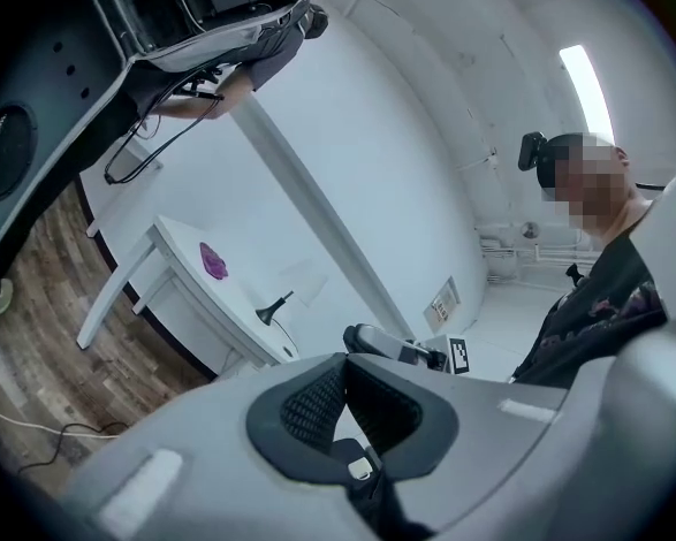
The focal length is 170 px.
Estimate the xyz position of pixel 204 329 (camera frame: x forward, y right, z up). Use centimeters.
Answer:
(94.3, -86.4, -38.4)

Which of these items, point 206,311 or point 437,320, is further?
point 437,320

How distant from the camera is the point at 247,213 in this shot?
1.009m

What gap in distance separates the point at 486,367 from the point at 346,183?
230.8cm

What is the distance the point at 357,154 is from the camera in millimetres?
1115

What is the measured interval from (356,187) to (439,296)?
133.0cm

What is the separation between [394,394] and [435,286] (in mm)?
1765

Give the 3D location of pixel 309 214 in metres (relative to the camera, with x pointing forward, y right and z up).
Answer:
(1.164, -0.199, 0.385)

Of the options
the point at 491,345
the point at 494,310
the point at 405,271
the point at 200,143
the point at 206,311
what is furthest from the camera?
the point at 494,310

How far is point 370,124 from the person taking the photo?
1128 mm

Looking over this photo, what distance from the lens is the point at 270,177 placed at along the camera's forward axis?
3.406 ft

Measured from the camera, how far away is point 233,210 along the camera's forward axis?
0.973 meters

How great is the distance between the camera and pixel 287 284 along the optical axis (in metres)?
0.734

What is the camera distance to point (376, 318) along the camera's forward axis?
1451mm

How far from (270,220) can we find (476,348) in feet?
8.240

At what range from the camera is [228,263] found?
94.8 cm

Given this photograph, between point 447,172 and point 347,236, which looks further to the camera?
point 447,172

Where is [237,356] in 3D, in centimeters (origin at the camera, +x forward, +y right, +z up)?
(102.7, -68.1, -58.3)

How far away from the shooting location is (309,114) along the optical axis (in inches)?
37.07

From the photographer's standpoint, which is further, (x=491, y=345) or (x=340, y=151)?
(x=491, y=345)

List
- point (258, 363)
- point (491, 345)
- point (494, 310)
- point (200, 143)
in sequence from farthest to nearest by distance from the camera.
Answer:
1. point (494, 310)
2. point (491, 345)
3. point (200, 143)
4. point (258, 363)

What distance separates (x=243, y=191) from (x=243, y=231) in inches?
10.32

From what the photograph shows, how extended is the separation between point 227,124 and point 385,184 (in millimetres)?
1224
